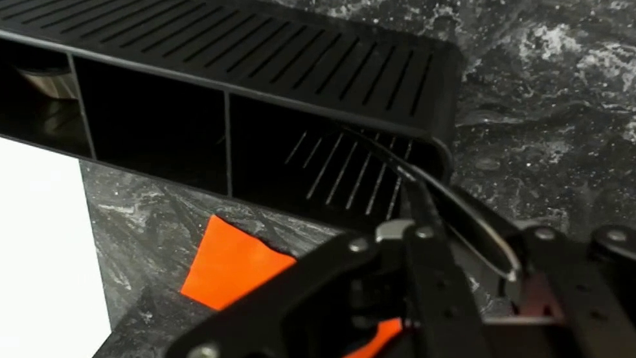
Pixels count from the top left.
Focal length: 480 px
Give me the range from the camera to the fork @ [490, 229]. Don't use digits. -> one hundred twenty-eight millimetres
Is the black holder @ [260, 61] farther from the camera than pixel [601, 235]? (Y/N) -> Y
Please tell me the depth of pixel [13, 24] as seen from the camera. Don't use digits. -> two hundred sixteen millimetres
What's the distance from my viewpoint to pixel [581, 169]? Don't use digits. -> two hundred eighty-three millimetres
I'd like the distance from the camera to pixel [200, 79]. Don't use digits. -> one hundred ninety-seven millimetres
